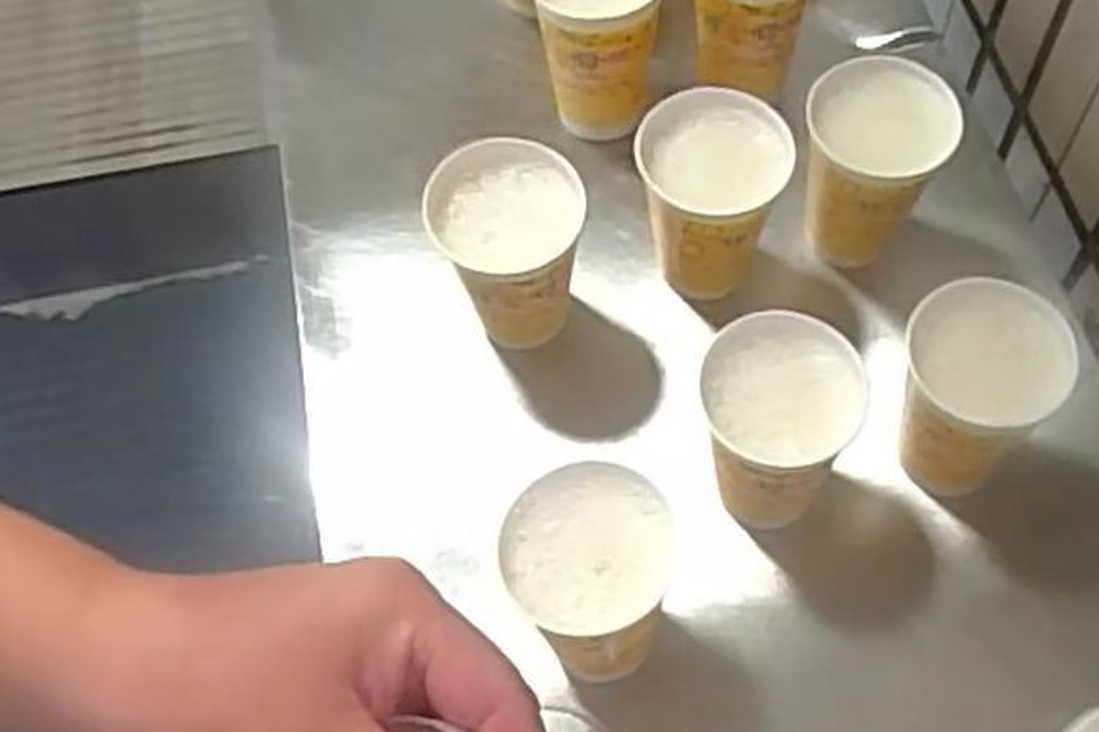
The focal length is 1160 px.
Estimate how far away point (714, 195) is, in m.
0.584
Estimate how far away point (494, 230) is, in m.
0.562
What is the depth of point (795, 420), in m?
0.526
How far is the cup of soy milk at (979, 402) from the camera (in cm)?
57.7
